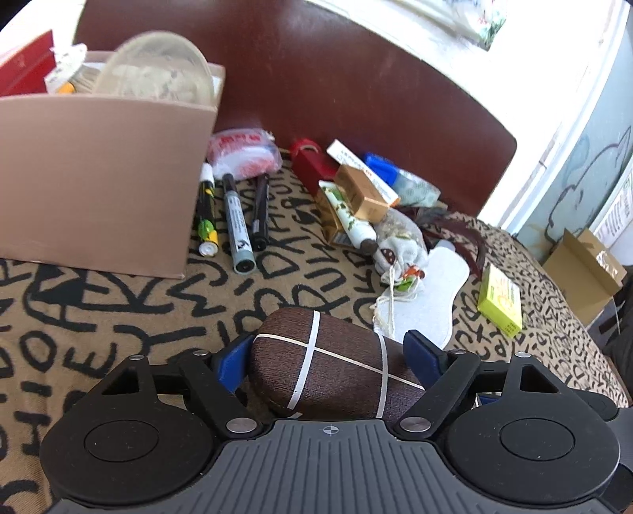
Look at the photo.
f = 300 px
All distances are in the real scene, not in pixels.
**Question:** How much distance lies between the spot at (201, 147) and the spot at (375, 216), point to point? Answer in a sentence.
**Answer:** As the crow flies, the spot at (201, 147) to the spot at (375, 216) is 200 millimeters.

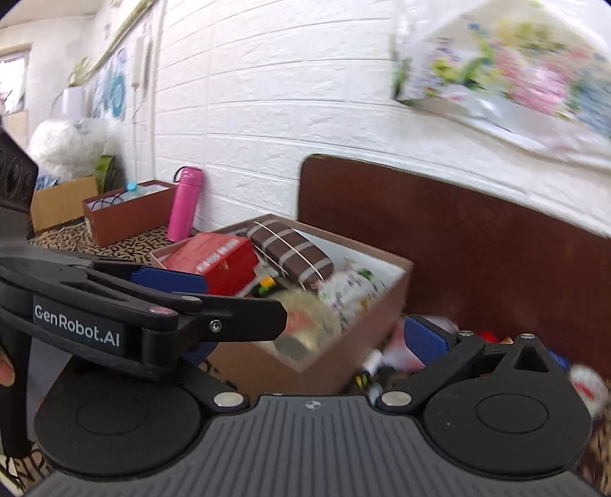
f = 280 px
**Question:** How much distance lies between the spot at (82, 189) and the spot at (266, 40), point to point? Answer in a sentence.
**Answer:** As the crow flies, the spot at (82, 189) to the spot at (266, 40) is 974 millimeters.

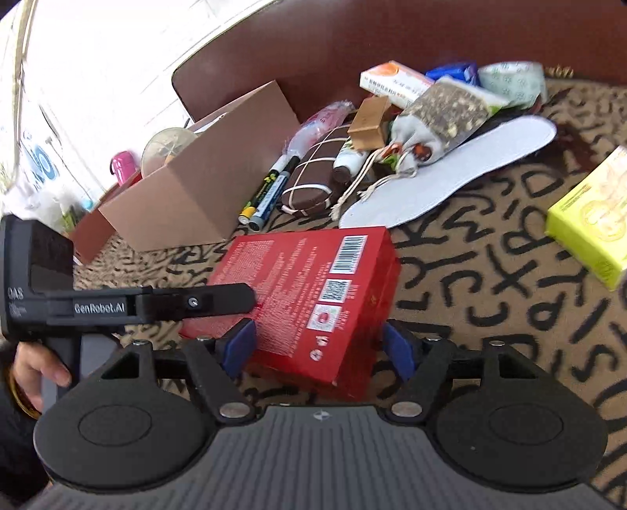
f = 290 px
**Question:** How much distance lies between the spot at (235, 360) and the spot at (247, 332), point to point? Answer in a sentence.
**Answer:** As the crow flies, the spot at (235, 360) to the spot at (247, 332) is 19 millimeters.

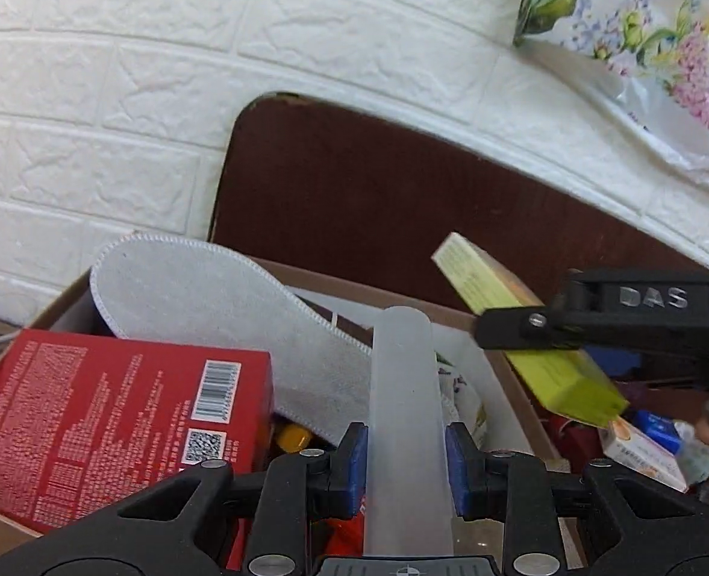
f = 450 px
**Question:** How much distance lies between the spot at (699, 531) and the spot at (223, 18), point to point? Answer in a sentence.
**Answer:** As the crow flies, the spot at (699, 531) to the spot at (223, 18) is 379 millimeters.

